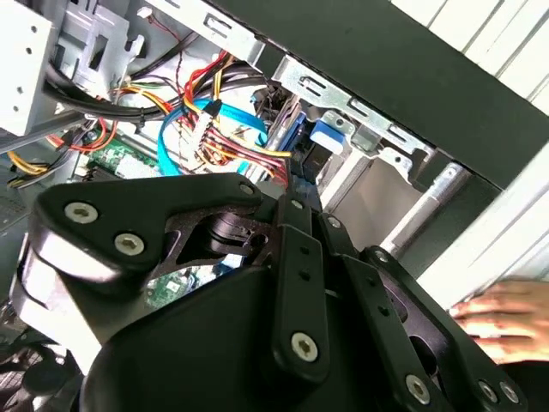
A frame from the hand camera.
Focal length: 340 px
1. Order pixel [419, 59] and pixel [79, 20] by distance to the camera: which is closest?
Pixel [419, 59]
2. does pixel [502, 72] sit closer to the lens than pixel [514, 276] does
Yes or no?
Yes
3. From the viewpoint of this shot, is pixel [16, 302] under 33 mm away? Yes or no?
No
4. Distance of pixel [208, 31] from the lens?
143 mm
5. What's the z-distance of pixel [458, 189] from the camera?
163 mm
